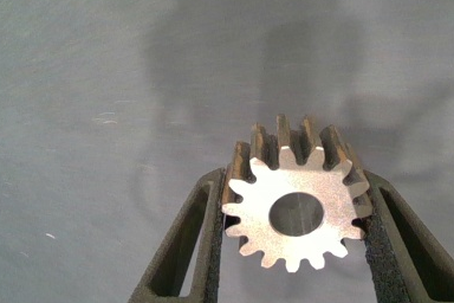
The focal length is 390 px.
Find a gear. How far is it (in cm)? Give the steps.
Pixel: (294, 197)
Endpoints: (285, 261), (313, 129)
Size in the image = √((313 - 285)² + (261 - 129)²) = 135 px
Physical size ≈ 4.1 cm
Depth = focal length × physical size / size in the image = 390 × 4.1 / 135 = 11.8 cm
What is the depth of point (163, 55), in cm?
14.4
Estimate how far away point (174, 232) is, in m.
0.091
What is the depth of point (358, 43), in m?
0.146
